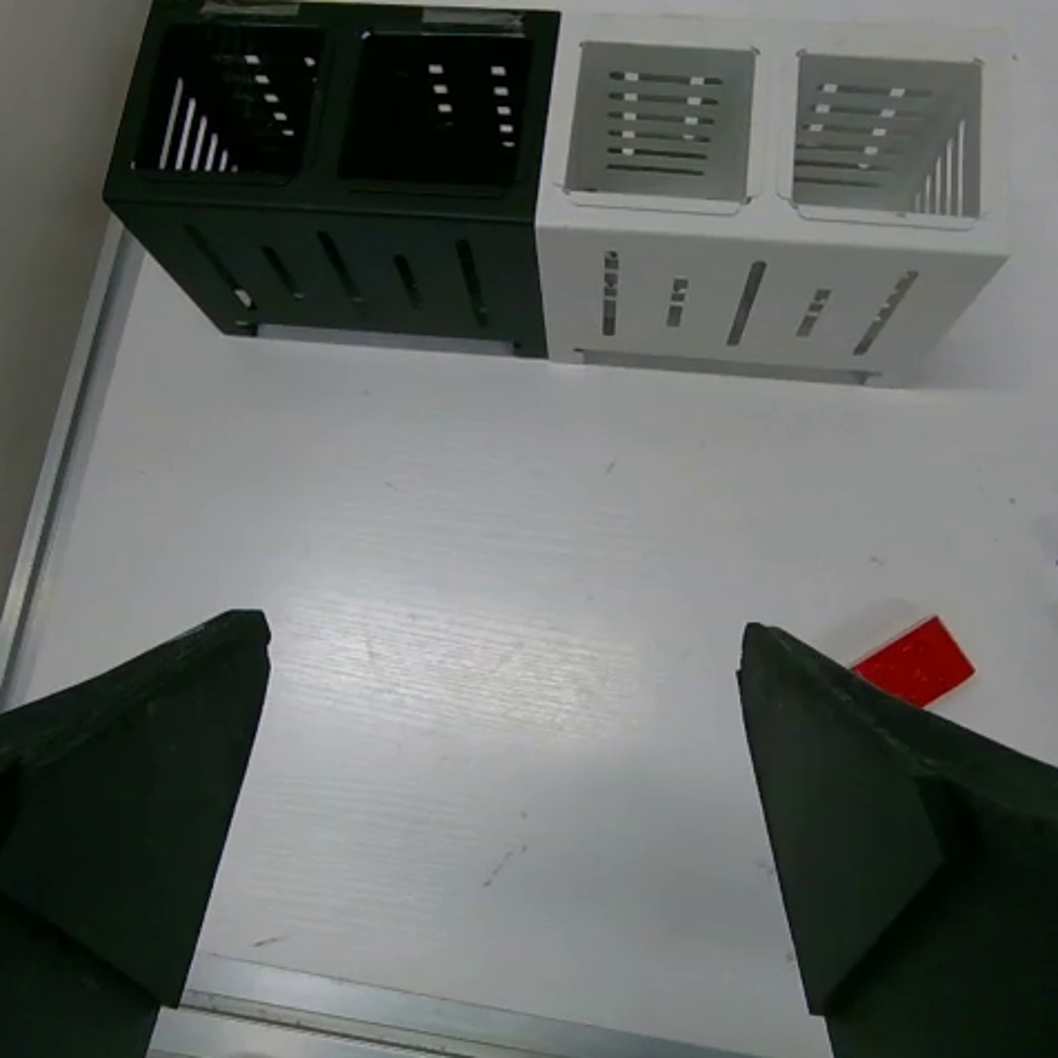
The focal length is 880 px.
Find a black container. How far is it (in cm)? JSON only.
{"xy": [323, 167], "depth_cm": 36.6}
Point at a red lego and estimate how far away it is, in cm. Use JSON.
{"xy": [921, 665], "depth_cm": 40.8}
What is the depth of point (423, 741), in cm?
43.8
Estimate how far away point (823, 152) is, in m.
0.42
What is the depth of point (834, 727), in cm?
10.2
